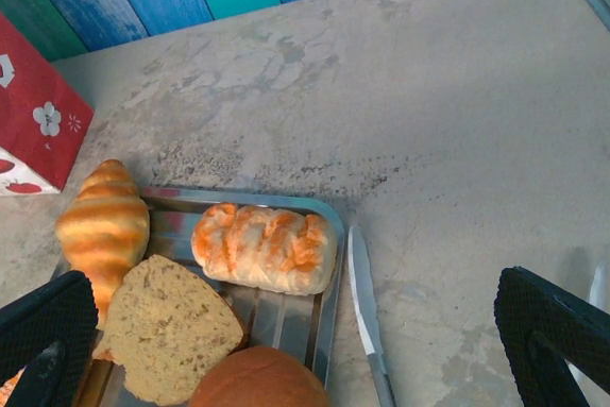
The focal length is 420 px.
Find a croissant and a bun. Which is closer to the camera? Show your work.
Croissant: pixel (102, 231), depth ≈ 34.6 cm
Bun: pixel (272, 250), depth ≈ 29.2 cm
Compare the depths: 29.2 < 34.6
Answer: bun
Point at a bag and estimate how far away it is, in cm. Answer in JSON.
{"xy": [17, 120], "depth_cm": 39.5}
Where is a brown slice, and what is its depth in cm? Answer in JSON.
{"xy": [171, 329], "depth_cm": 30.9}
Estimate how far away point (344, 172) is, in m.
0.376
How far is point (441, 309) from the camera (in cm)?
29.6
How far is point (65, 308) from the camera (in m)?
0.084
